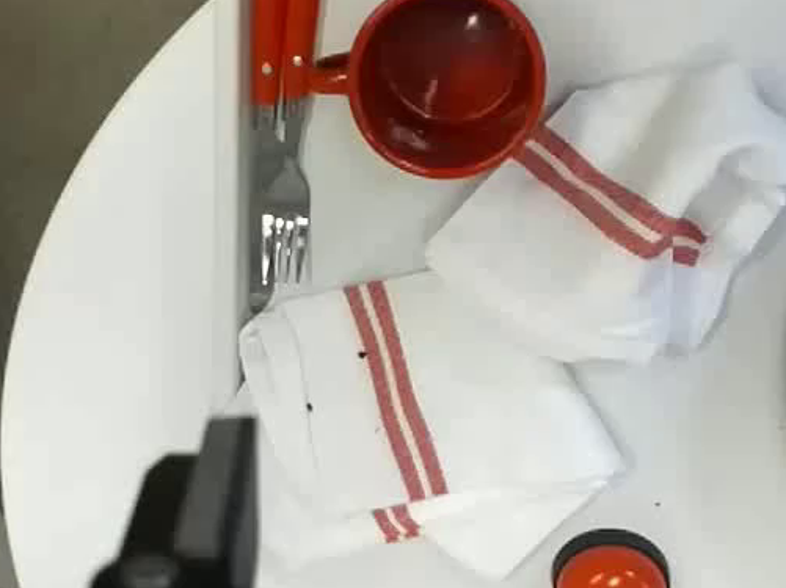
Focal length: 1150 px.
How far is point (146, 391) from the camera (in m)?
0.74
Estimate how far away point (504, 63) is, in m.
0.58
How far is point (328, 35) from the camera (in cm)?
59.9
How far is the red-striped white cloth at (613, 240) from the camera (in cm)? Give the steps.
Real span ≈ 16.6 cm
Opposite edges: (517, 336), (758, 96)
Span in the image = √((758 − 517)² + (336 − 96)²) = 340 px
Distance = focal length × real span ÷ span in the image = 1150 × 16.6 ÷ 340 = 56.1 cm
